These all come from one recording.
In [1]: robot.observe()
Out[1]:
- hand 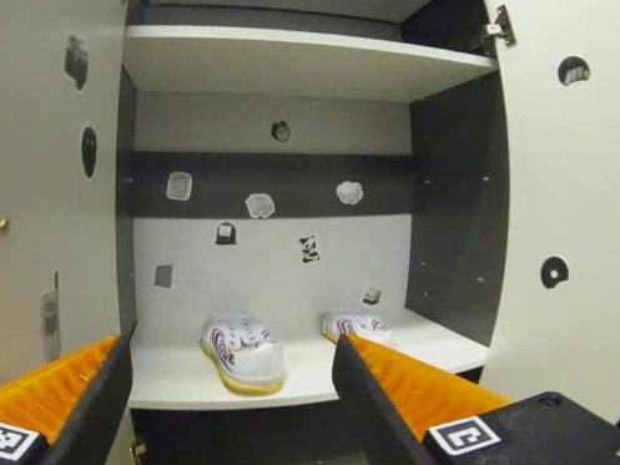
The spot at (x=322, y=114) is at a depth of 25.6 in.
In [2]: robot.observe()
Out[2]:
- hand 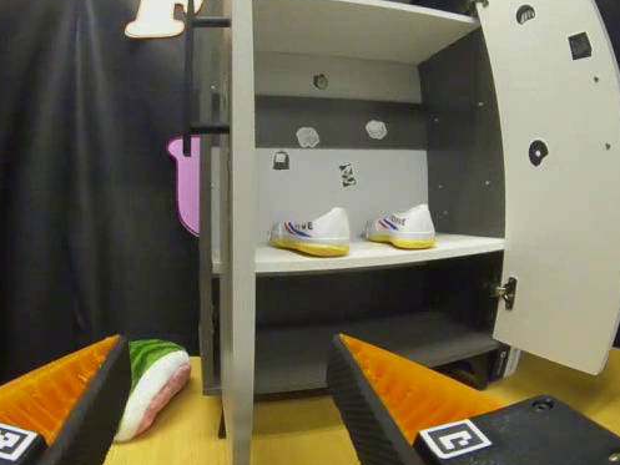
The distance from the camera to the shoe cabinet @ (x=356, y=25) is 24.8 in.
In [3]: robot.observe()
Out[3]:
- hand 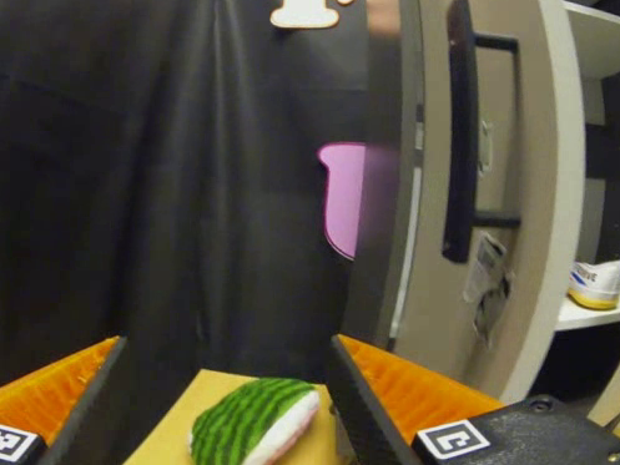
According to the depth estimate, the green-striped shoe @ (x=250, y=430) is 19.4 in from the camera.
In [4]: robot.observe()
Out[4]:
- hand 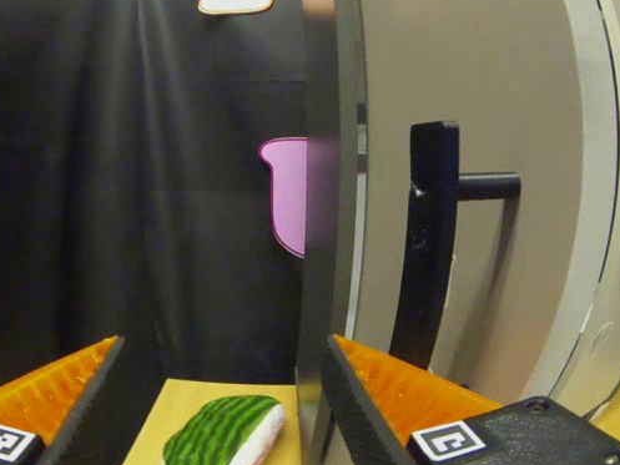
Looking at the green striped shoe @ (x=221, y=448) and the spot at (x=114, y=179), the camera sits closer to the green striped shoe @ (x=221, y=448).
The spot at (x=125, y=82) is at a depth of 28.9 in.
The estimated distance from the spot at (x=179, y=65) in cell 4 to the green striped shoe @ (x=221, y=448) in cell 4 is 34.1 in.
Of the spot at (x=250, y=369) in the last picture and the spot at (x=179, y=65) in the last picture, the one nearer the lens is the spot at (x=179, y=65) in the last picture.
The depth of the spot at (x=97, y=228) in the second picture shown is 37.3 in.
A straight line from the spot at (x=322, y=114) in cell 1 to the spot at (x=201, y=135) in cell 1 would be 8.3 in long.
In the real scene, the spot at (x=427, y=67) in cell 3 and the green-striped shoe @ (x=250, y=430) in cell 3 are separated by 21.6 in, point to point.
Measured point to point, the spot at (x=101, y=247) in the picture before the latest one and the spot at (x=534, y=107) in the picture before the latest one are 24.6 in apart.
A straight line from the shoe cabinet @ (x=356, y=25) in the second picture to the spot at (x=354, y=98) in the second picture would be 8.0 in long.
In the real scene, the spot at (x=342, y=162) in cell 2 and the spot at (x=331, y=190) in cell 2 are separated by 2.7 in, point to point.
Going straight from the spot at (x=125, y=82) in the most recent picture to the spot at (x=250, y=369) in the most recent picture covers 34.9 in.
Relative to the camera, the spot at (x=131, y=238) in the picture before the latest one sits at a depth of 28.7 in.
